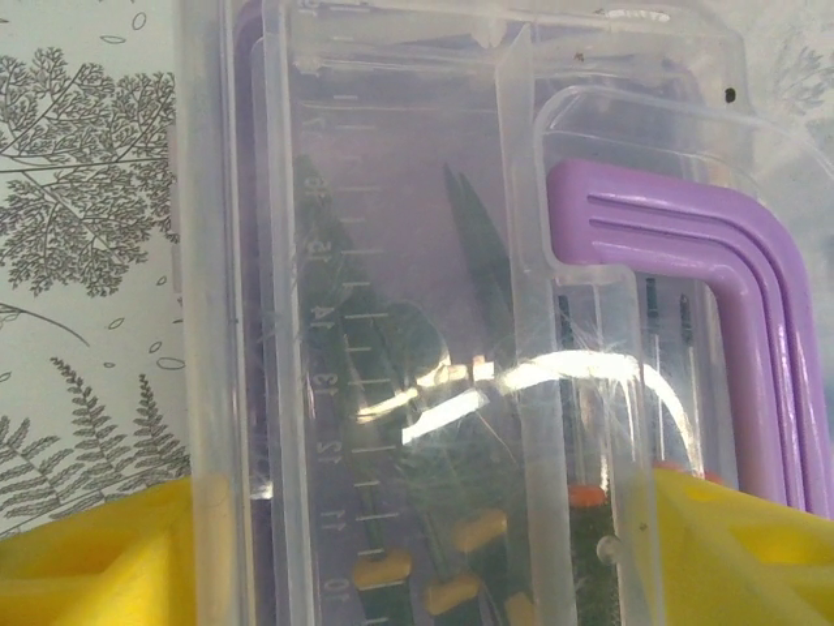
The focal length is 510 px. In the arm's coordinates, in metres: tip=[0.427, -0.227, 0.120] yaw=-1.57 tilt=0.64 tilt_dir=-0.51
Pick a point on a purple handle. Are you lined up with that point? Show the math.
Purple handle: pixel (647, 222)
Going straight down, the gripper lands at: (331, 428)
Error right in the image ≈ 0.049 m
Error up in the image ≈ 0.055 m
Image right, in the arm's axes = (cos(yaw), sin(yaw)) = (cos(-1.57), sin(-1.57)) = (0.001, -1.000)
Image up, in the arm's axes = (-sin(yaw), cos(yaw)) = (1.000, 0.001)
Move = error right × image right + error up × image up = 0.049 × (0.001, -1.000) + 0.055 × (1.000, 0.001) = (0.055, -0.049) m
Goal = tip + move = (0.427, -0.227) + (0.055, -0.049) = (0.482, -0.276) m
Length of the move = √(0.055² + (-0.049)²) = 0.074 m
Lined up (within 0.02 m)? 0.074 ≥ 0.02, so no
